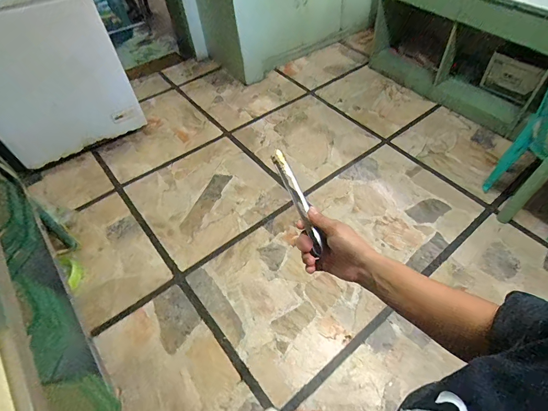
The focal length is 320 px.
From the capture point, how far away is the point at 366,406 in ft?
3.749

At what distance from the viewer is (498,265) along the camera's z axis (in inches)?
53.95

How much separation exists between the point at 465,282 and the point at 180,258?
4.297 feet

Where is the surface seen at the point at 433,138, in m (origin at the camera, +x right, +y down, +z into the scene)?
(0.975, -0.408, 1.900)

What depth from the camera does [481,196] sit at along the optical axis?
1.596m

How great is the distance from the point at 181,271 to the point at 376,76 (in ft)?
6.498

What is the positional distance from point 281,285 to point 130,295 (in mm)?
677

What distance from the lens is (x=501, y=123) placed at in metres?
1.805

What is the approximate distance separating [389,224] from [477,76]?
113.2cm

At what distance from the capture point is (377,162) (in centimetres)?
183.0

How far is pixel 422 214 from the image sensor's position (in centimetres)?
158.0

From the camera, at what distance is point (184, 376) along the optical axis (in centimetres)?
127.5

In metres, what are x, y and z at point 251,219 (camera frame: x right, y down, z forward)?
(-0.113, 0.071, 1.690)

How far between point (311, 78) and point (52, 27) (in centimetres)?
160.3

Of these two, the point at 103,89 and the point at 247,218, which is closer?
the point at 247,218

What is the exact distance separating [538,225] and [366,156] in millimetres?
913

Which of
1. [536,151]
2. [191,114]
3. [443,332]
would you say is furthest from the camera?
[191,114]

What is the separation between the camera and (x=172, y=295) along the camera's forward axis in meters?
1.477

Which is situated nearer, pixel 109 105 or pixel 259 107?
pixel 109 105

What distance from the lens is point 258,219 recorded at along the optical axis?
5.522 feet

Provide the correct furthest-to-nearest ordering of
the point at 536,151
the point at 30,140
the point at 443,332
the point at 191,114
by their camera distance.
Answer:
1. the point at 191,114
2. the point at 30,140
3. the point at 536,151
4. the point at 443,332

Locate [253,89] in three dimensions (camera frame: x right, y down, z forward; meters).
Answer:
(-0.143, -0.840, 2.363)

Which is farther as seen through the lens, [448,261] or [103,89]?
[103,89]
